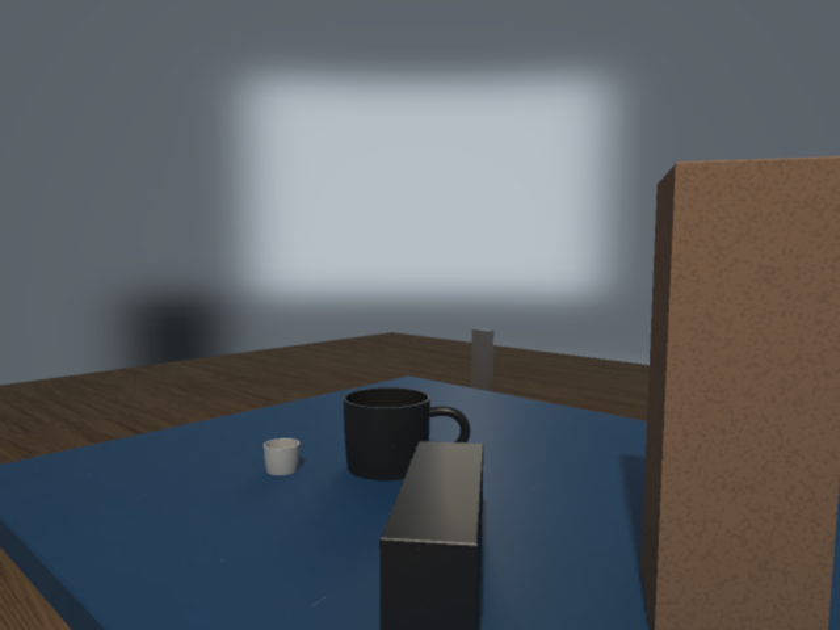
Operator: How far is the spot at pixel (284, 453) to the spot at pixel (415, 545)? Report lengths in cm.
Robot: around 29.6 centimeters
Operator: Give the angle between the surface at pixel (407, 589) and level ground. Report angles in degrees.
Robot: around 90°
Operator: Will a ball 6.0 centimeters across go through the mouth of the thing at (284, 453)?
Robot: no
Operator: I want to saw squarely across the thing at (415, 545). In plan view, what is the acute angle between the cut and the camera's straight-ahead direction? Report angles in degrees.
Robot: around 83°
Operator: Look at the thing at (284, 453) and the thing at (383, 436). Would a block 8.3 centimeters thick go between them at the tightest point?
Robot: no
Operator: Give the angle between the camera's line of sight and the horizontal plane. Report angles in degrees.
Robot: around 6°
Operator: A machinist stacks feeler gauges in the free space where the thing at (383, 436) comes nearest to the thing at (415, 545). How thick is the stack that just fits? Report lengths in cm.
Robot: around 9.1 centimeters
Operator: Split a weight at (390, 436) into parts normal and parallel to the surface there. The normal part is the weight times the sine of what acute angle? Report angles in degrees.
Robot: around 2°
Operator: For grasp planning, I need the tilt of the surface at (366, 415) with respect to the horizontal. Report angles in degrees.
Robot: around 90°
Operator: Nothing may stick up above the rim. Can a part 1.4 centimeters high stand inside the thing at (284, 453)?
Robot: yes
